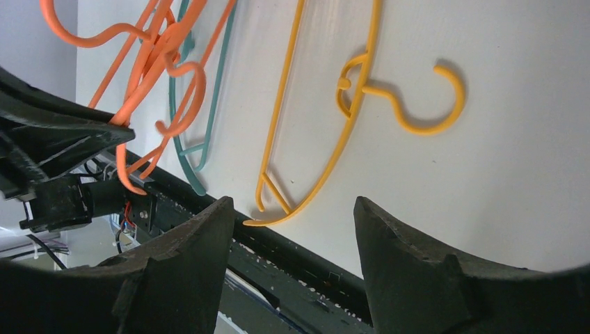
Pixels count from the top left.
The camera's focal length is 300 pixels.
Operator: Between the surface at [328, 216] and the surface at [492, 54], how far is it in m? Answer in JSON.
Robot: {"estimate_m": 0.207}
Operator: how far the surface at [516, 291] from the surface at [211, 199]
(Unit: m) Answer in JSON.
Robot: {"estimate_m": 0.424}
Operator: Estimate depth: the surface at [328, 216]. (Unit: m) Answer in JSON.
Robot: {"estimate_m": 0.327}
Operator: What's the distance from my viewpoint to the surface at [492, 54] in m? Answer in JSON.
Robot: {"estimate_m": 0.229}
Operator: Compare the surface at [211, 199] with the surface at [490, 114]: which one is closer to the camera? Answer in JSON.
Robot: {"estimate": "surface at [490, 114]"}
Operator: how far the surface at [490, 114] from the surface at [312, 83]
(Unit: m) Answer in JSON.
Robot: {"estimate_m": 0.167}
